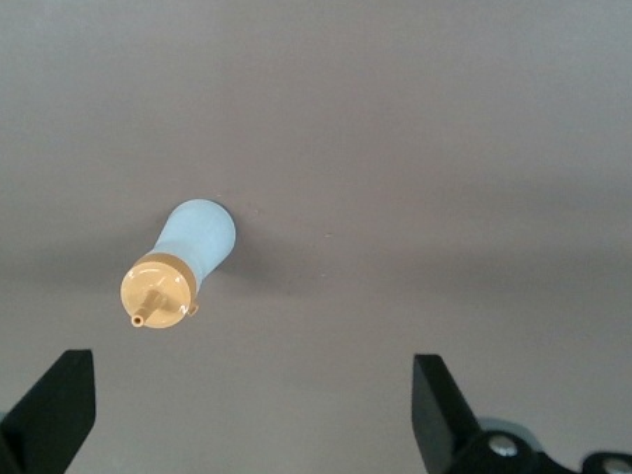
Operator: What advance is still needed to bring the fingertips level with the bottle at (182, 267)? Give it in centimeters. Say it as you would aloud.
Robot: Twenty-four centimetres.
Operator: Work out how far left or right the bottle at (182, 267) is from the claw. Give it in centimeters. Say it as you would aloud.
Robot: Left seven centimetres.
